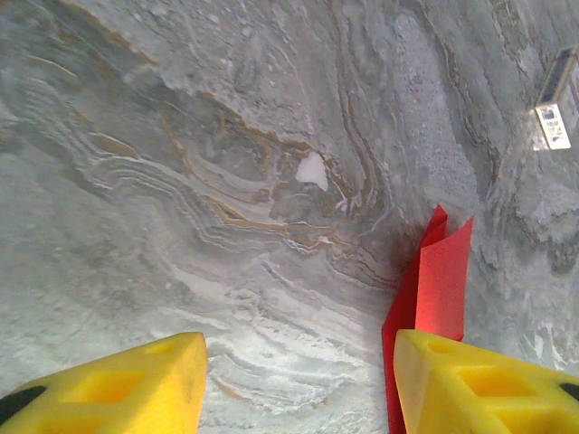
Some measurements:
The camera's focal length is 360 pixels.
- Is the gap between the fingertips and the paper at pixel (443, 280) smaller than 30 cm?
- Yes.
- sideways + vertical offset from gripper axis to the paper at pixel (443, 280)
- 10.1 cm right; 7.4 cm down.
